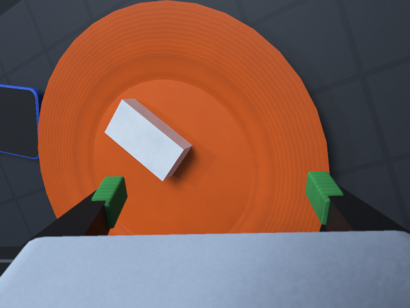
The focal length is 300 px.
The actual distance between the point at (38, 115) and the plate near (203, 102) is close to 0.17 m.
The actual distance between the point at (244, 32) and the block near (147, 139) is close to 0.10 m.
The actual distance between the point at (262, 128) and the point at (5, 101) is close to 0.25 m.
The actual distance between the point at (85, 24) and the point at (27, 118) is close to 0.11 m.
The nearer to the camera, of the point at (27, 118) and the point at (187, 159), is the point at (187, 159).
The z-distance from the camera to the block near (147, 139) is 0.23 m.
